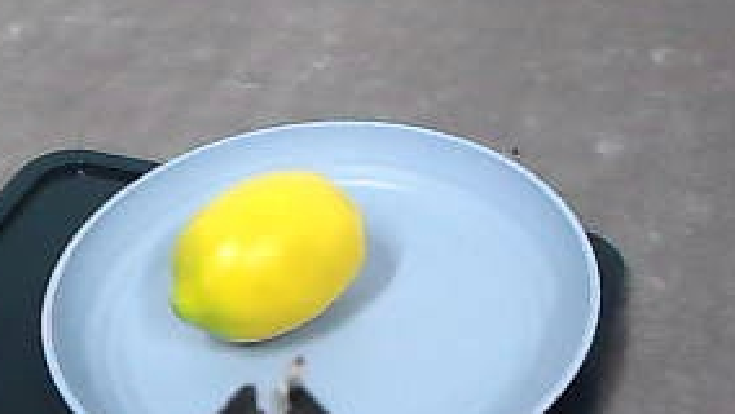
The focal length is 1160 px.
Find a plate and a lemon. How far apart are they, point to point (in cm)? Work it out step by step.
Plate: pixel (472, 324), depth ~ 42.3 cm
Lemon: pixel (270, 257), depth ~ 39.8 cm
Difference across the image ~ 7.8 cm
Depth difference = 42.3 - 39.8 = 2.5 cm
Total distance = sqrt(difference across the image**2 + depth difference**2) = sqrt(7.8**2 + 2.5**2) = 8.2 cm
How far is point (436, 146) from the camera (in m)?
0.48
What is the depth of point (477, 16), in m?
0.62
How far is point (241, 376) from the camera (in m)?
0.42
